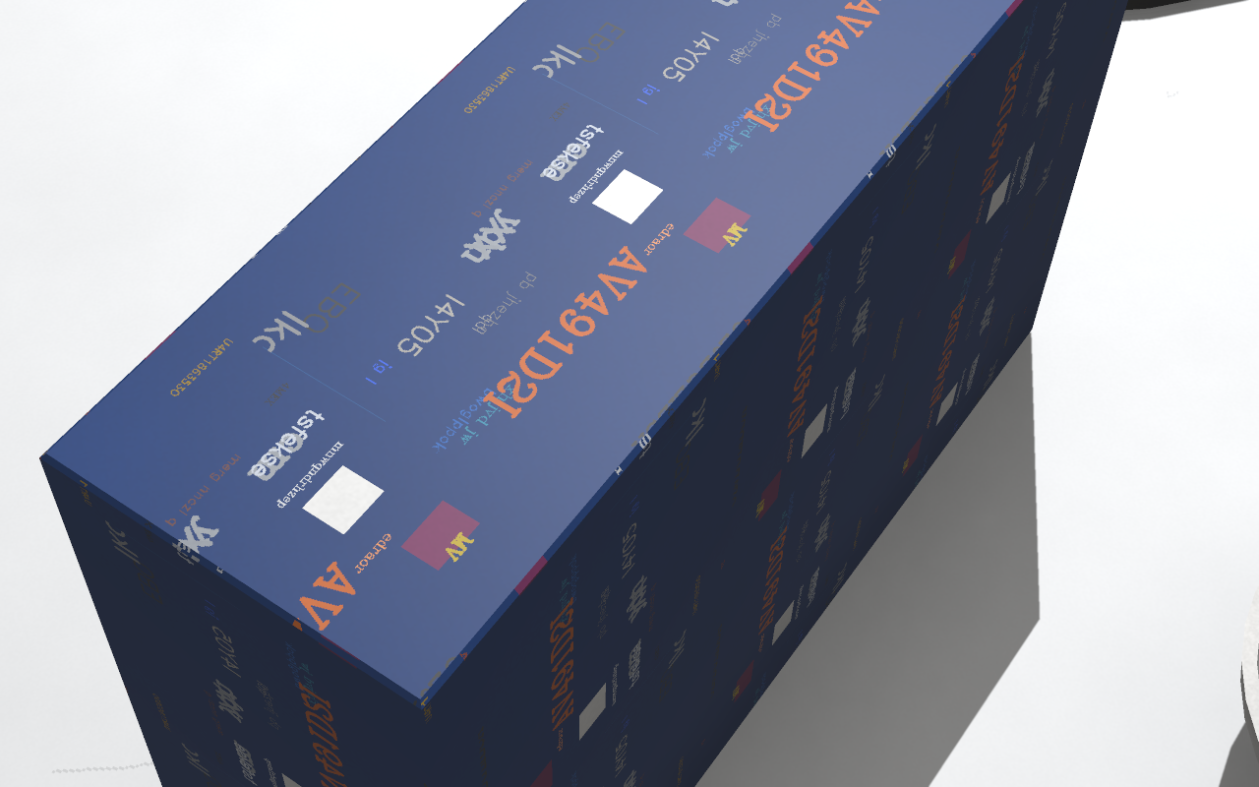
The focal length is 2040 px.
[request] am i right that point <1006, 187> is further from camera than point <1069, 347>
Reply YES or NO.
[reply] NO
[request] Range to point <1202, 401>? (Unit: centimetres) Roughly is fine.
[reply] 48
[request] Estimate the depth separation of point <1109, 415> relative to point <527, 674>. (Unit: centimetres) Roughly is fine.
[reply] 19
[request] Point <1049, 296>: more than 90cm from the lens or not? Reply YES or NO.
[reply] NO
